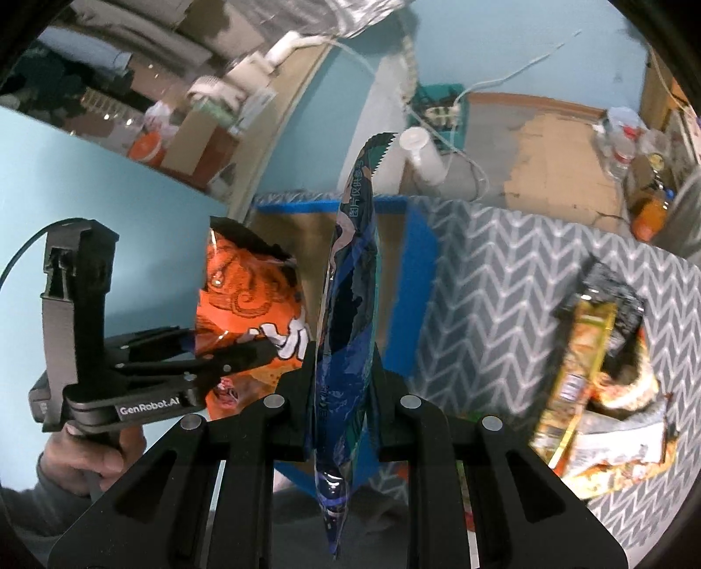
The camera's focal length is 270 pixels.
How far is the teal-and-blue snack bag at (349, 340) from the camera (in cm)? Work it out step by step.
Physical size ≈ 1.6 cm
Opposite edges: (321, 337), (373, 344)
Apparent size = √((373 - 321)² + (344 - 337)²) = 52 px
Depth = focal length × physical size / apparent size = 270 × 1.6 / 52 = 8.3 cm
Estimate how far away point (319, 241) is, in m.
0.41
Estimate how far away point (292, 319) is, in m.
0.17
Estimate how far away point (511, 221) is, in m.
0.26
